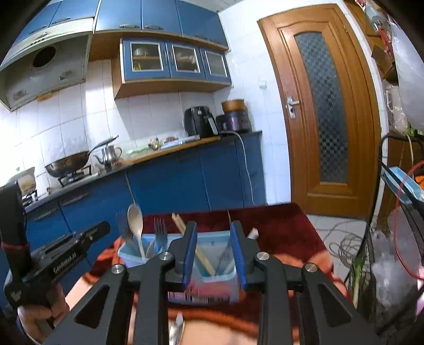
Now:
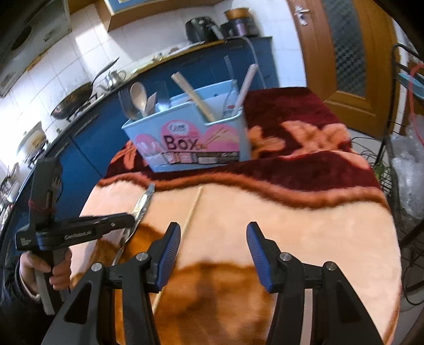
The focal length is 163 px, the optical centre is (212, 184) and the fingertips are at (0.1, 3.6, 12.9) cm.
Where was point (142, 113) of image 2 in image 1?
[138, 241]
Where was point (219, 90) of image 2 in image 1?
[216, 239]
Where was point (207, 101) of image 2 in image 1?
[203, 249]
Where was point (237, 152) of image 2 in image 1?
[227, 297]
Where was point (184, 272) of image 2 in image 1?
out of view
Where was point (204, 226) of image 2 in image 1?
out of view
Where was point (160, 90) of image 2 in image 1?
[158, 225]
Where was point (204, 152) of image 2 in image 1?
[198, 296]
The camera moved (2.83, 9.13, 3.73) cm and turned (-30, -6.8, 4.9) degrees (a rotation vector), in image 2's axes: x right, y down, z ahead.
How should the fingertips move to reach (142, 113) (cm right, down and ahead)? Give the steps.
Match in image 1: (138, 241)
Lens distortion: too large to triangulate
Estimated depth ≈ 25.7 cm
Right of the camera ≈ -12.8 cm
Down from the camera ≈ -12.8 cm
Offset = (right, down, depth) − fingertips = (-12.8, -12.8, 25.7) − (0.1, 3.6, 12.9) = (-12.9, -16.4, 12.8) cm
Would the fingertips close on that exact spot? no
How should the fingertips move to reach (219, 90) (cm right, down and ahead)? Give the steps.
Match in image 1: (216, 239)
Lens distortion: too large to triangulate
Estimated depth ≈ 21.4 cm
Right of the camera ≈ 1.0 cm
Down from the camera ≈ -14.0 cm
Offset = (right, down, depth) − fingertips = (1.0, -14.0, 21.4) − (0.1, 3.6, 12.9) = (0.9, -17.6, 8.5) cm
Would the fingertips close on that exact spot? no
